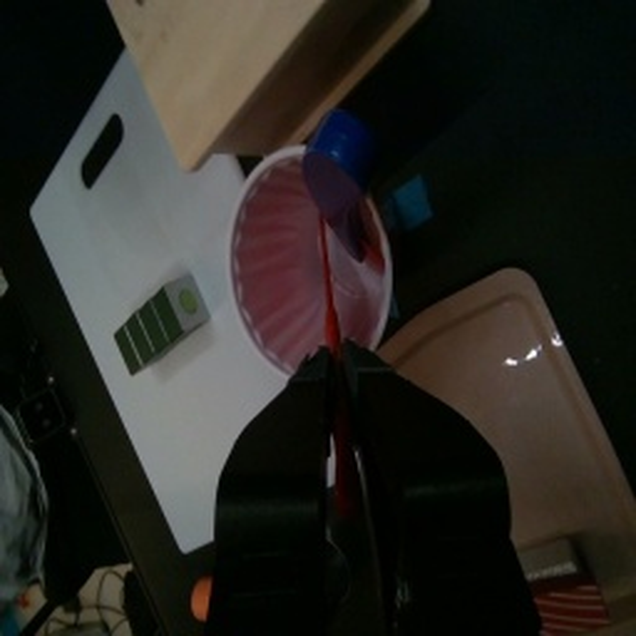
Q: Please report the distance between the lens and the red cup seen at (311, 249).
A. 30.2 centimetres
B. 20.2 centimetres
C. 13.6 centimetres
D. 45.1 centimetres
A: A.
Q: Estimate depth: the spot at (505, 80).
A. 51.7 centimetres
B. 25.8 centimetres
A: B.
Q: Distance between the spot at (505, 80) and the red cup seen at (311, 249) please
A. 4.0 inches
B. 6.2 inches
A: B.
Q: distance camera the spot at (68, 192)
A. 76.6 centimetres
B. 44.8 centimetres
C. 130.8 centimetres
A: B.
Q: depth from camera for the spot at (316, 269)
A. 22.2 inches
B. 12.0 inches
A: B.
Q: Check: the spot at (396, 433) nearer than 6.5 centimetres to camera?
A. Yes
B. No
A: B.
